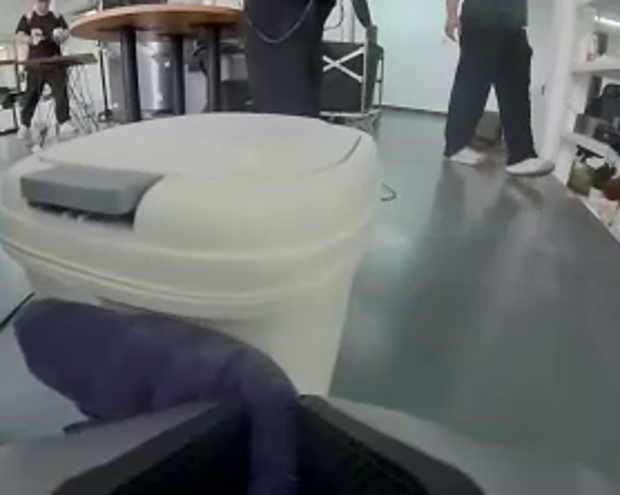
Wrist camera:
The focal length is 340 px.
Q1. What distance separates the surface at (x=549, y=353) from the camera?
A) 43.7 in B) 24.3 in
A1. B)

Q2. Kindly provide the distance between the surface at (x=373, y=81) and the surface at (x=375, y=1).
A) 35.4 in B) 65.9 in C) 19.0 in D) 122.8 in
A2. D)

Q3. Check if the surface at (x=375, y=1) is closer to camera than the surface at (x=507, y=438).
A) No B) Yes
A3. A)

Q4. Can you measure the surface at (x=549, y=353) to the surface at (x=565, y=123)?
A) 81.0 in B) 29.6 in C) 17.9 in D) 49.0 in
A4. A)

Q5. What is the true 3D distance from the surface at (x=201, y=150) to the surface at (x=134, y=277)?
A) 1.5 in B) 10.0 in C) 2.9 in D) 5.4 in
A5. C)

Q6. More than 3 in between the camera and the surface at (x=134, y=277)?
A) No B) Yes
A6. B)

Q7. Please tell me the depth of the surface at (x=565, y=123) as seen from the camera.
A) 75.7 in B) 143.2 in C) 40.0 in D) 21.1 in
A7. A)

